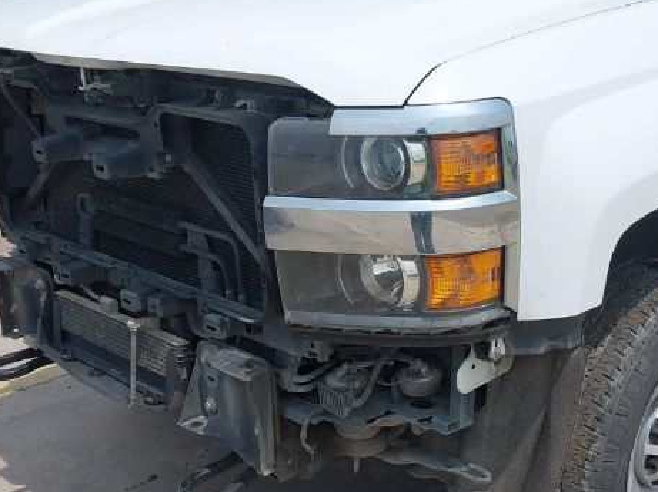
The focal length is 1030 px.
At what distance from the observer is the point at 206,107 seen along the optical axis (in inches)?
90.2

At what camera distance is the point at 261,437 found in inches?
90.0

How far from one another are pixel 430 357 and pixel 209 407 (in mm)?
535

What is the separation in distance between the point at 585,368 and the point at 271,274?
74 cm

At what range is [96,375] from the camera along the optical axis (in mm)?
2845

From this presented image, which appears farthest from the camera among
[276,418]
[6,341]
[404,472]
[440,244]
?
[6,341]

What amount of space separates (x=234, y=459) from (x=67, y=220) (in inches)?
34.0

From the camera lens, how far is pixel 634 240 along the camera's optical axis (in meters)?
2.76

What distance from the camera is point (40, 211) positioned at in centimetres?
310

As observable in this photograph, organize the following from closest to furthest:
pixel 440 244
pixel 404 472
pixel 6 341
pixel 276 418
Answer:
pixel 440 244
pixel 276 418
pixel 404 472
pixel 6 341

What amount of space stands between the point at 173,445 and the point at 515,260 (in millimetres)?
2012

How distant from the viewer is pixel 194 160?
2400 mm

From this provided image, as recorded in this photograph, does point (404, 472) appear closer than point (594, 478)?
No

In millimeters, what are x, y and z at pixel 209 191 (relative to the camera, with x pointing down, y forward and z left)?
(-122, 2357, 267)

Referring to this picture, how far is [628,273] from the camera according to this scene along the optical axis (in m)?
2.49

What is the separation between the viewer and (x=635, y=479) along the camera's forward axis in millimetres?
2506

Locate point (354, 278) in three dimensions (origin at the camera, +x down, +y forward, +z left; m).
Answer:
(0.07, 2.09, -0.05)

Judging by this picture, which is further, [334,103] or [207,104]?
[207,104]

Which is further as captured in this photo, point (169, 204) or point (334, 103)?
point (169, 204)

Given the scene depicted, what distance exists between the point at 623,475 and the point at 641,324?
36 centimetres

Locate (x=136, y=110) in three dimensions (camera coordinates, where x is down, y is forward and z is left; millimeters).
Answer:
(-325, 2531, 459)

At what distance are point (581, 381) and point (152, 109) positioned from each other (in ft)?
3.81

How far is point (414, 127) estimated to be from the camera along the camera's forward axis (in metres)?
1.94
